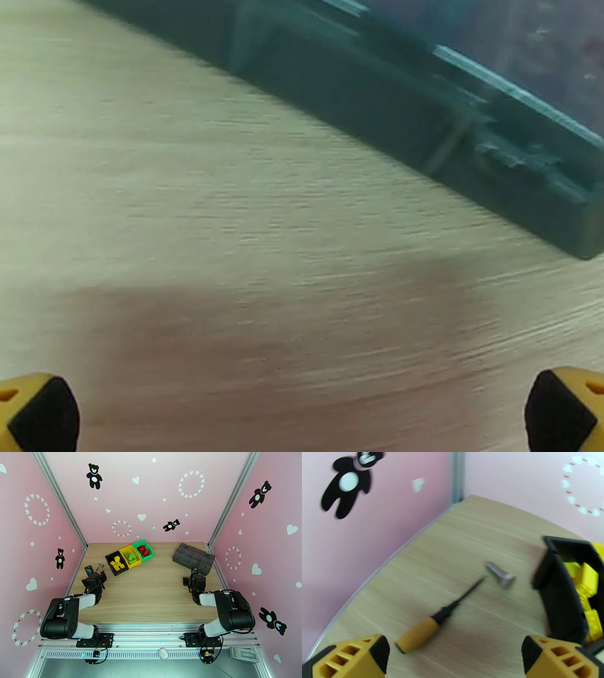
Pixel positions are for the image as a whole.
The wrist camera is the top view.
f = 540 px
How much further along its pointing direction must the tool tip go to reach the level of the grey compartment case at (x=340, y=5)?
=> I'd say 7.8 cm.
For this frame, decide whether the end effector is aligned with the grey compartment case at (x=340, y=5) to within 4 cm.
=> No
